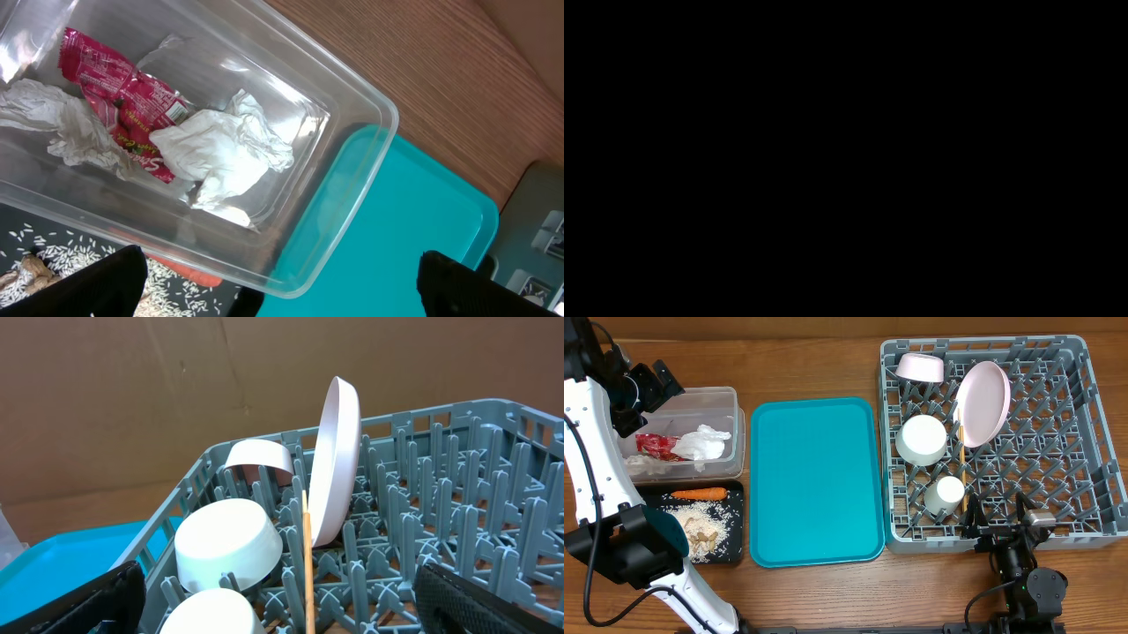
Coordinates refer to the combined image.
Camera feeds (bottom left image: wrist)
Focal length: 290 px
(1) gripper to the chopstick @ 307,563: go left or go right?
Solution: right
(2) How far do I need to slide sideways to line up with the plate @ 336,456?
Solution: right by 0.044 metres
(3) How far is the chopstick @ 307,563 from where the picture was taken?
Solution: 0.268 metres
